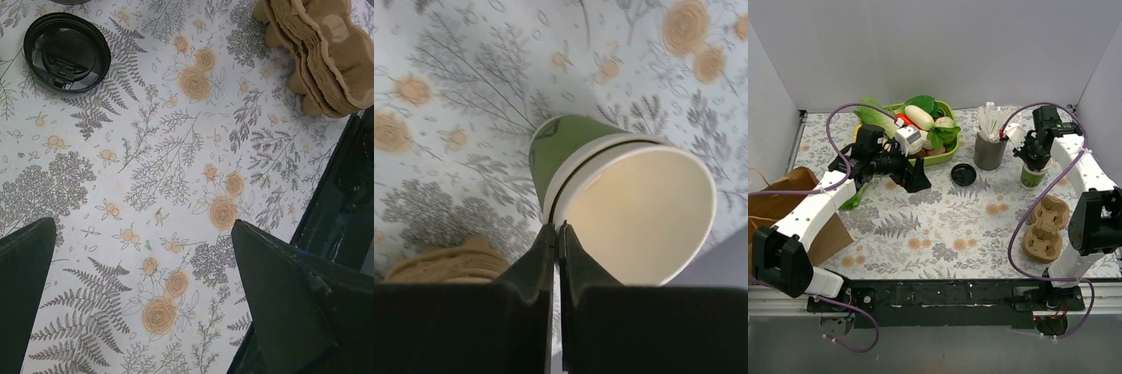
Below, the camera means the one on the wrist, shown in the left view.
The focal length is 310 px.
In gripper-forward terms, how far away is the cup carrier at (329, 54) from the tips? The approach-axis offset between the TCP and the cup carrier at (329, 54) is 31.3 cm.
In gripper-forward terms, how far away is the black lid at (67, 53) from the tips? The approach-axis offset between the TCP and the black lid at (67, 53) is 25.4 cm.
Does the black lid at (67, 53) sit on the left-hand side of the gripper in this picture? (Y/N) Y
